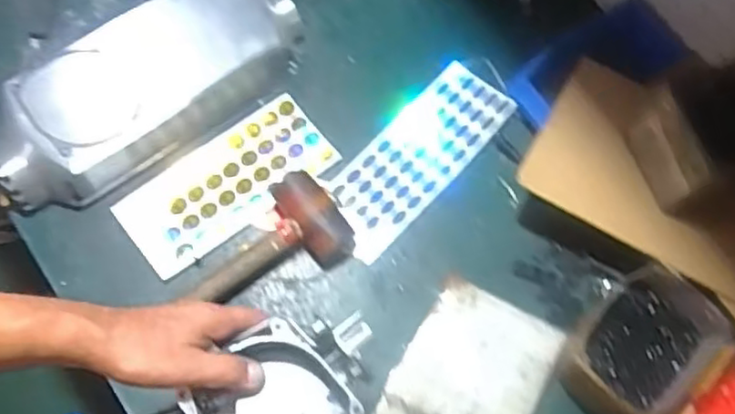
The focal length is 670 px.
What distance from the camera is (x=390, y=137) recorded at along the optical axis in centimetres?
82.1

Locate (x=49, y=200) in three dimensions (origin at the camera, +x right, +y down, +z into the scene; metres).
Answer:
(-0.346, -0.007, 0.734)

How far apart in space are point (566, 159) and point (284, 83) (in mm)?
337

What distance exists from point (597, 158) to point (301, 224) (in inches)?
12.91

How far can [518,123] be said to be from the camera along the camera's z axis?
0.818 meters

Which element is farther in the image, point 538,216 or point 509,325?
point 538,216

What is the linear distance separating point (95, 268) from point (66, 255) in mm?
34

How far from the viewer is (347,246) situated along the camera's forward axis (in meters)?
0.762

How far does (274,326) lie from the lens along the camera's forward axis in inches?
20.58

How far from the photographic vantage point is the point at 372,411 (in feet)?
2.111

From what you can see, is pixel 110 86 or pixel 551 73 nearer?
pixel 110 86

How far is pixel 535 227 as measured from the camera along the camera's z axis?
0.784 m

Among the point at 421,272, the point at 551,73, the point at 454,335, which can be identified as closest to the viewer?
the point at 454,335

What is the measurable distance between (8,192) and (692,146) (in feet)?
2.306

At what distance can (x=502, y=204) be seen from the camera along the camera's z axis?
2.589 ft

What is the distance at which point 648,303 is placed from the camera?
710mm

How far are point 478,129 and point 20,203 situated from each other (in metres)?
0.529

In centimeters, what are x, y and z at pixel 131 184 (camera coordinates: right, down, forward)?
(-26.9, -2.5, 77.1)

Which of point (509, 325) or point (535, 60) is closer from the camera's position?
point (509, 325)

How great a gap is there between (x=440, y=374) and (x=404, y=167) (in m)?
0.257

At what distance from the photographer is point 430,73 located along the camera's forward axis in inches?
33.49

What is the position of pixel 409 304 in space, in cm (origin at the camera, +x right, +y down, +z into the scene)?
(4.7, 11.0, 75.1)

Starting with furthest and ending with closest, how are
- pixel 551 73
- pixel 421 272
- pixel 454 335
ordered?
pixel 551 73, pixel 421 272, pixel 454 335
